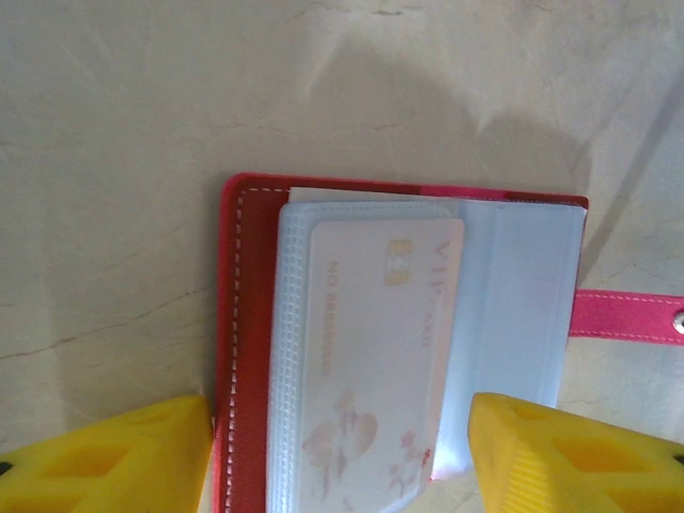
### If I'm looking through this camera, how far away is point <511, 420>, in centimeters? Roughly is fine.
Its depth is about 8 cm.

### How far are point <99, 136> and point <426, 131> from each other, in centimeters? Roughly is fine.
approx 8 cm

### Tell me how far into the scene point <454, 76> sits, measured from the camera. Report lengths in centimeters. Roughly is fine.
Roughly 12 cm.

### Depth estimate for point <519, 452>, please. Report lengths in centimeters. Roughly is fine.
Estimated at 7 cm.

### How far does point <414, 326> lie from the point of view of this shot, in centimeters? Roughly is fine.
I'd say 11 cm.

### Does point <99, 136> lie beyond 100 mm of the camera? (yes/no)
No

